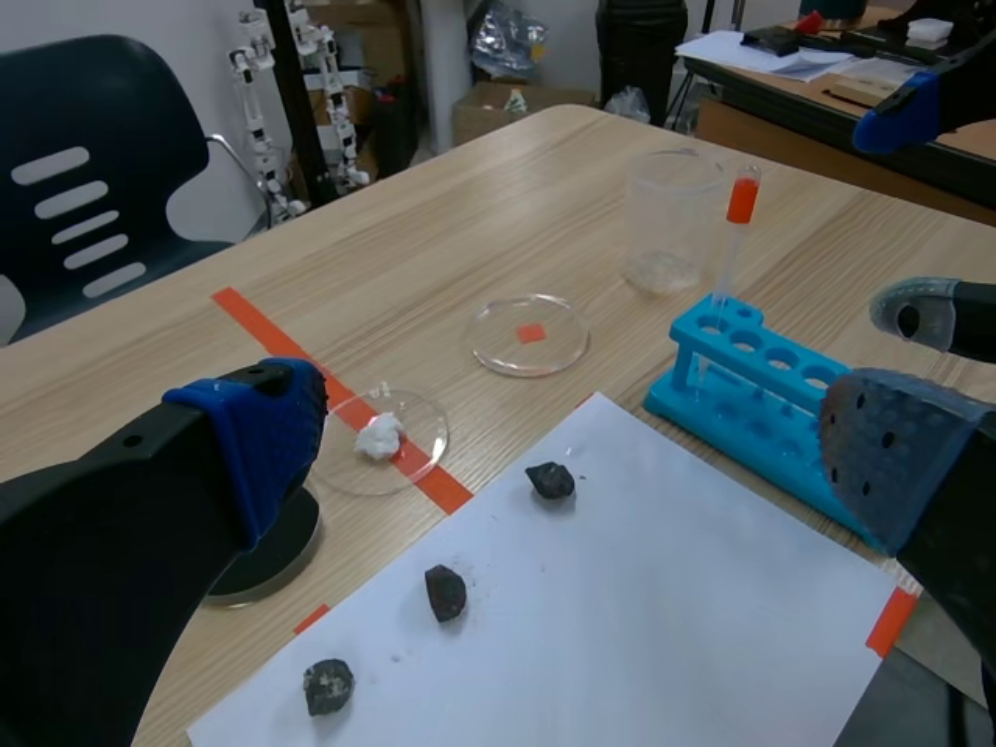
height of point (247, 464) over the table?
Approx. 23cm.
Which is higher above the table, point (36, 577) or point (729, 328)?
Point (36, 577).
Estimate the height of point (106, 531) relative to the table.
Approx. 24cm.
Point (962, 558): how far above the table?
Approx. 23cm.
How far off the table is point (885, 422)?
Approx. 23cm.
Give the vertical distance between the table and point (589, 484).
Approx. 0cm.
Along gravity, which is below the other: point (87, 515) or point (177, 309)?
Point (177, 309).
